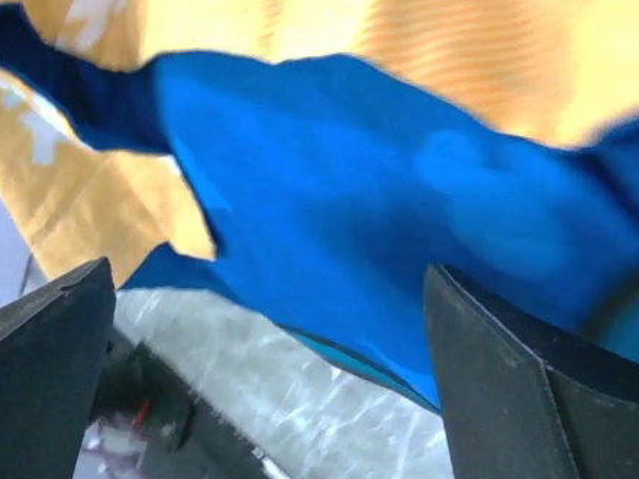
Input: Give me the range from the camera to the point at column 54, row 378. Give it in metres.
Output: 0.112 m
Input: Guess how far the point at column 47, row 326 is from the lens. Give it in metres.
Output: 0.109 m
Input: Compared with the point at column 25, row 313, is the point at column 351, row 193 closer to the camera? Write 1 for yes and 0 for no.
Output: 0
